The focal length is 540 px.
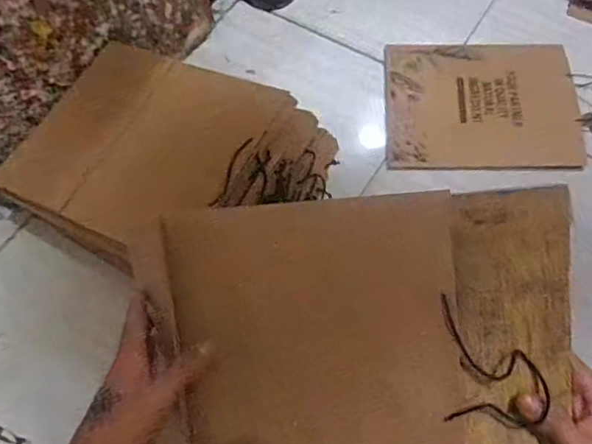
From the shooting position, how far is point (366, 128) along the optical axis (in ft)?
3.015

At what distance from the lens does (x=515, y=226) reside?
37.2 cm

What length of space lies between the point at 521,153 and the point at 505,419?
540 millimetres

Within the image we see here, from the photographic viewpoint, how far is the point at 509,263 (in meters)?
0.376

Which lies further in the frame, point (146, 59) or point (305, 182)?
point (146, 59)

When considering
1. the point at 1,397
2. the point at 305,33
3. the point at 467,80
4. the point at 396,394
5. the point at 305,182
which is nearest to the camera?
the point at 396,394

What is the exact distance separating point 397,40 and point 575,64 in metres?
0.315

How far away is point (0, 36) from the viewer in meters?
0.694

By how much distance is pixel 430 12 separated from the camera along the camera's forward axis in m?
1.004

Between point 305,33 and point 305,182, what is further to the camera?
point 305,33

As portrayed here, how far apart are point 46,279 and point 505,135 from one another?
71.9 centimetres

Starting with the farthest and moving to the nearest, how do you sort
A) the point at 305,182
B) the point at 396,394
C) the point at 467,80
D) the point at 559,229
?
the point at 467,80
the point at 305,182
the point at 396,394
the point at 559,229

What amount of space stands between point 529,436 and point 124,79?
647mm

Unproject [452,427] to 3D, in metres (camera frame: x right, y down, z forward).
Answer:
(0.123, 0.160, 0.397)

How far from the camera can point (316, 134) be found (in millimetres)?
686

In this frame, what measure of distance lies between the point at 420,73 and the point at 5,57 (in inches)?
23.09

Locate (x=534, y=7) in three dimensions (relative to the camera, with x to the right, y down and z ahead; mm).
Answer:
(450, -399, 983)

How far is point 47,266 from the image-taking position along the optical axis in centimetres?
83.4

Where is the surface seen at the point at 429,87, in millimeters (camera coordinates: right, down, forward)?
(227, -222, 888)

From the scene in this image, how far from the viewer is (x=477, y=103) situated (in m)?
0.863

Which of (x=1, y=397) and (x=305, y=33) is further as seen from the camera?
(x=305, y=33)

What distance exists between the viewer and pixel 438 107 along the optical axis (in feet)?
2.851

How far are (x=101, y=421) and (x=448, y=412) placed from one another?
24.9 centimetres
